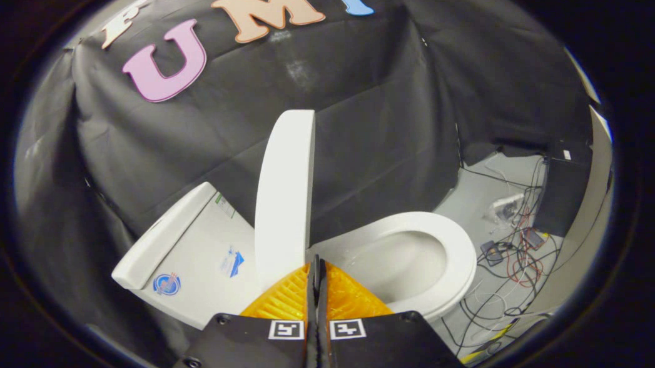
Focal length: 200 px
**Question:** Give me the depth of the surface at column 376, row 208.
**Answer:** 82.1 cm

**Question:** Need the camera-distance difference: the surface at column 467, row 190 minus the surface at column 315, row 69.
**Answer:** 31.5 cm

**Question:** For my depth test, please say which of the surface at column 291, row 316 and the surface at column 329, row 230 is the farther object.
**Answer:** the surface at column 329, row 230

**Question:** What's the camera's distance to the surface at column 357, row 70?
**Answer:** 64.1 cm

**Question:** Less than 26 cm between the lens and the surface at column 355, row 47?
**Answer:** no

